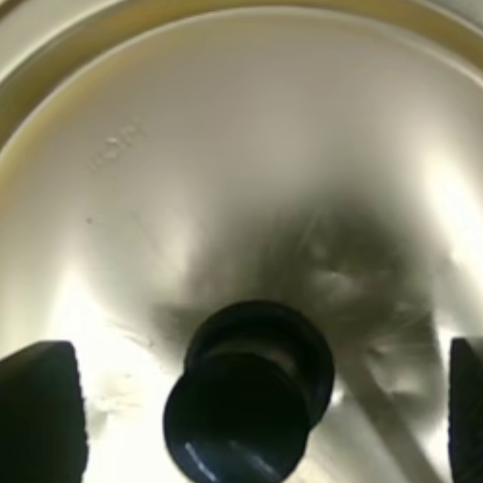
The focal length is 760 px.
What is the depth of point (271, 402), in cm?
11.5
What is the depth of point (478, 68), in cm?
14.4
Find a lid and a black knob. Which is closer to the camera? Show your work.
Lid: pixel (317, 111), depth ≈ 14.5 cm
Black knob: pixel (248, 400), depth ≈ 11.5 cm
Depths: 11.5 < 14.5
Closer to the camera: black knob
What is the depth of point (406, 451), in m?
0.147
